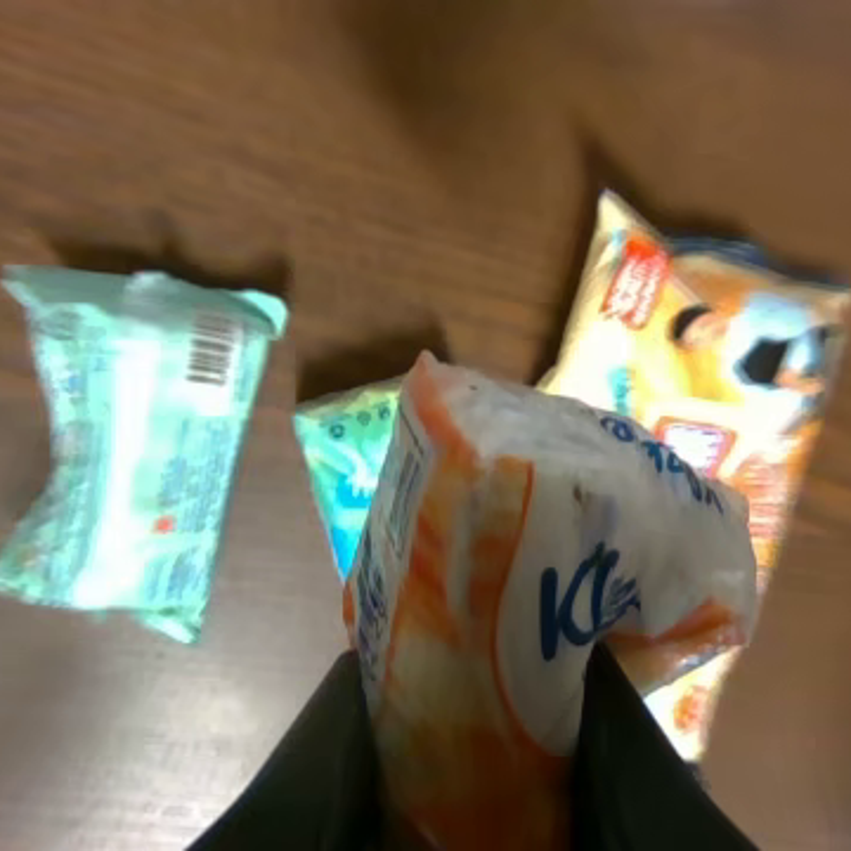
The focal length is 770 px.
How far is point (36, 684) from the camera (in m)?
0.276
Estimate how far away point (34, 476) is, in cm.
26.4
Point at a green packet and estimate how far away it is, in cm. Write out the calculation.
Pixel: (150, 343)
Opposite edges: (71, 609), (150, 273)
Apparent size = √((150 - 71)² + (609 - 273)²) = 345 px
Actual size ≈ 11.0 cm
Depth = focal length × actual size / apparent size = 770 × 11.0 / 345 = 24.6 cm
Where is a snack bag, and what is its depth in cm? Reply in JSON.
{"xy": [700, 341], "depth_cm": 26.5}
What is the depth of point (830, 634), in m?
0.355
